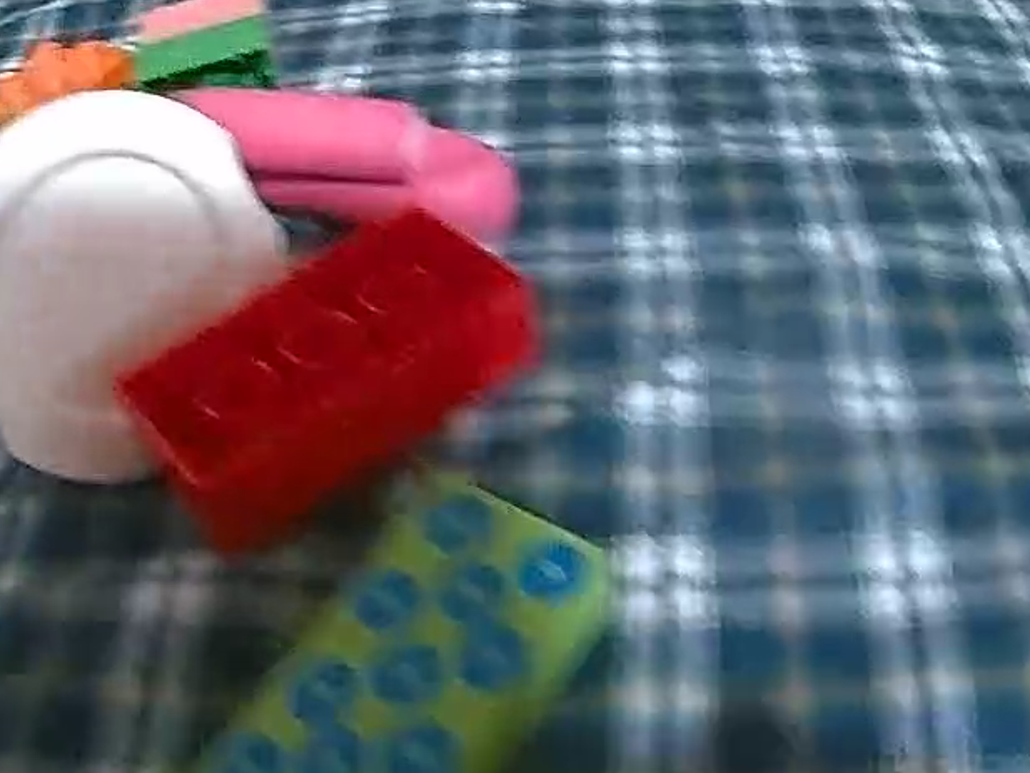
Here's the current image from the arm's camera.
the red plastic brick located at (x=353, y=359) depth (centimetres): 16.2
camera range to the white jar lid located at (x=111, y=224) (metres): 0.159
